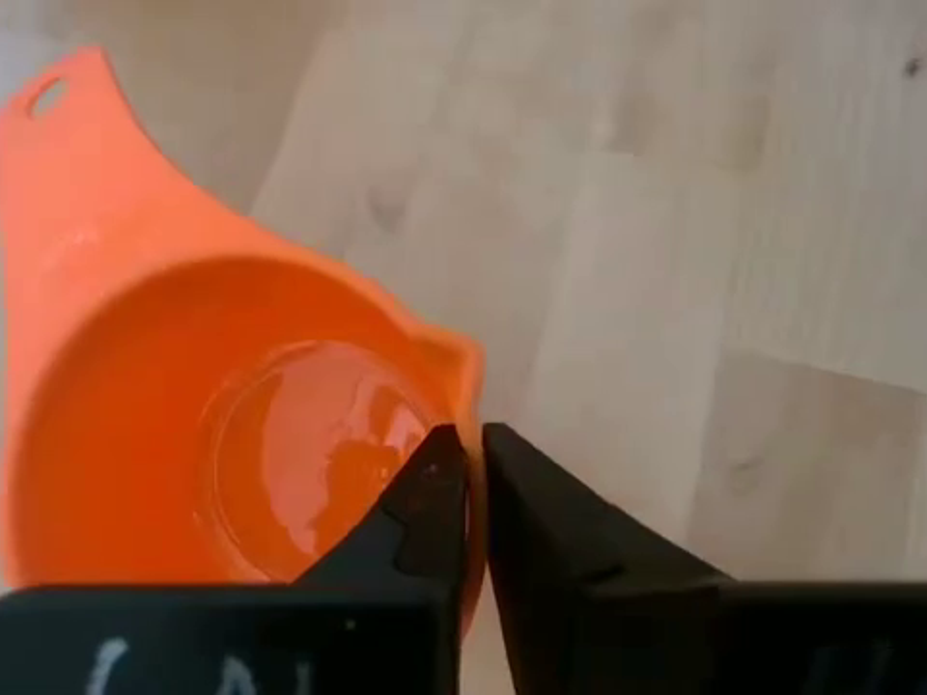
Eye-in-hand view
Prompt: Is the orange measuring cup near (196, 404) less than 37 millimetres away from the gripper tips or not? True or false?
Response: False

